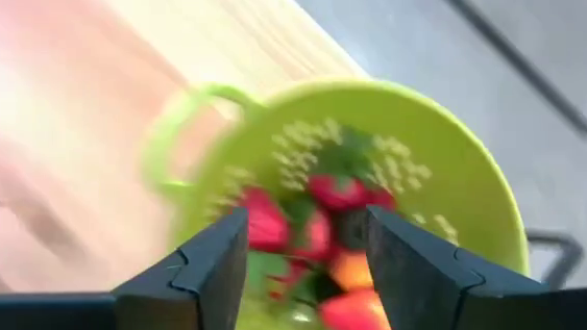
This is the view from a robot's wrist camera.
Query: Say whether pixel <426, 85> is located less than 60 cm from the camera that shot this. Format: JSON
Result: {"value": false}
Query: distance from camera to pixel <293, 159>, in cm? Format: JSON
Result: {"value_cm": 18.7}
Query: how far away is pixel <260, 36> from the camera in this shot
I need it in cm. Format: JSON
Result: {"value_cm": 21.8}
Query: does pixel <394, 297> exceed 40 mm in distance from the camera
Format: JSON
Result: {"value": true}
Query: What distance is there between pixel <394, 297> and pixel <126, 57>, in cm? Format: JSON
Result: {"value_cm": 19.7}
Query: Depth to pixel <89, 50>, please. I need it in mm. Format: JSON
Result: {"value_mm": 197}
